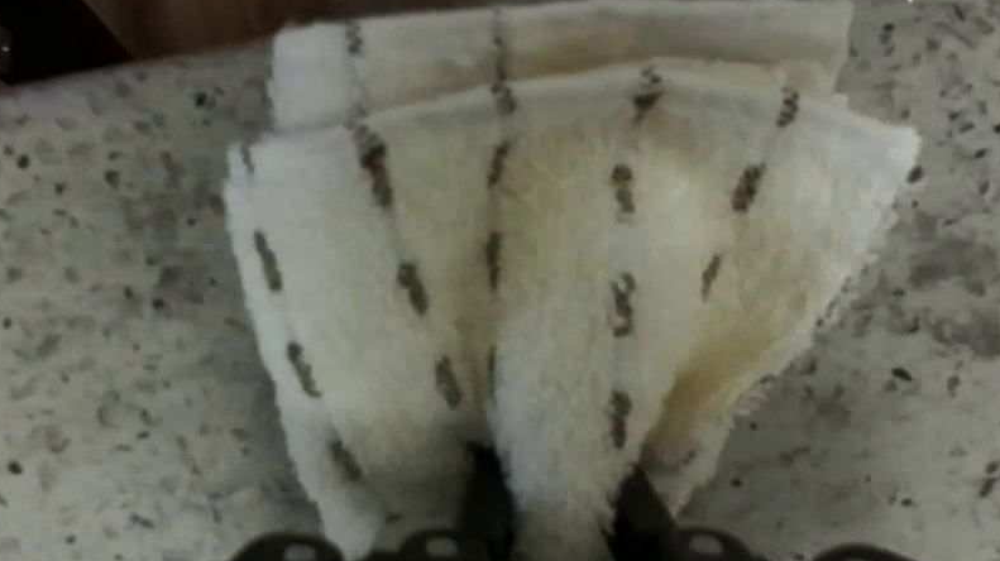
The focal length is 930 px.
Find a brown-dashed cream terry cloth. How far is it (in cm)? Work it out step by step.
Pixel: (559, 193)
Edges: (274, 127), (765, 378)
Size in the image = √((765 - 274)² + (378 - 127)²) = 551 px
True size ≈ 8.9 cm
Depth = focal length · true size / size in the image = 930 · 8.9 / 551 = 15.0 cm
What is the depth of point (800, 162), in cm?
14.2
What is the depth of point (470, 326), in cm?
14.8
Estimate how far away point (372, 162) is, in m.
0.144
